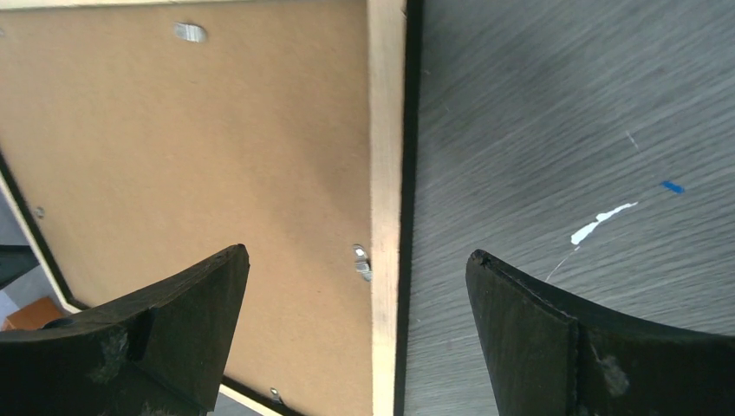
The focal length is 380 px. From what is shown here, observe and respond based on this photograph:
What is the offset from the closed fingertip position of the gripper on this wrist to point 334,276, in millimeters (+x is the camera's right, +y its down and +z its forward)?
(-15, 21, 85)

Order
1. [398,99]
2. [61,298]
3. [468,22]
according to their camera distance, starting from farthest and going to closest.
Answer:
1. [61,298]
2. [398,99]
3. [468,22]

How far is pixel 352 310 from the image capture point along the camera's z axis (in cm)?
24.0

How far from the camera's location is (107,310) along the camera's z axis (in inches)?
3.38

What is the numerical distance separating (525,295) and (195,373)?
9.3 cm

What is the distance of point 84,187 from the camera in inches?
13.19

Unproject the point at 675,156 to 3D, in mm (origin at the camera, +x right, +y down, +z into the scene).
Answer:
(109, -20, 129)

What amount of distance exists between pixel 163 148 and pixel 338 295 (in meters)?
0.158

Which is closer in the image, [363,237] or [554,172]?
[554,172]

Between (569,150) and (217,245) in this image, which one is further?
(217,245)

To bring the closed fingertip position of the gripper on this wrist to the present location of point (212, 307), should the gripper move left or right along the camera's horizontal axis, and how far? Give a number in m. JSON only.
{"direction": "left", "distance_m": 0.044}

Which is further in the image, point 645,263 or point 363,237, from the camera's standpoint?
point 363,237

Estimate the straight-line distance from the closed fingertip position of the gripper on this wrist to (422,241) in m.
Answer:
0.056

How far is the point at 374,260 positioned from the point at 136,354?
0.460 feet

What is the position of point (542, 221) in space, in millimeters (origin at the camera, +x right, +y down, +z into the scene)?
(77, 4, 161)

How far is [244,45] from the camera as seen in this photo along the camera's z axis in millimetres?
191

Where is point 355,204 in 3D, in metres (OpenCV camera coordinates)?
(-0.004, -0.005, 0.203)

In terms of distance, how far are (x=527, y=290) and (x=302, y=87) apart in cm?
14.1

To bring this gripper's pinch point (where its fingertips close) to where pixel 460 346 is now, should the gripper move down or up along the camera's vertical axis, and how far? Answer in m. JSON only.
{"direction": "down", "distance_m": 0.058}

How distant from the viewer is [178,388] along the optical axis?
0.095 meters

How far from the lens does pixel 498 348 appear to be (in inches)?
4.56

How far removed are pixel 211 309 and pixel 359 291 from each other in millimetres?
124

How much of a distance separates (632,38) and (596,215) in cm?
6.5

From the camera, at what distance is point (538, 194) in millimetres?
157

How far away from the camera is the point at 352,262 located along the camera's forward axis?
0.222 metres

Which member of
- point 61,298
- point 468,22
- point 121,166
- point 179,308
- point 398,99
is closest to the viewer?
point 179,308

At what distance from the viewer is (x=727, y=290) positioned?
14.0cm
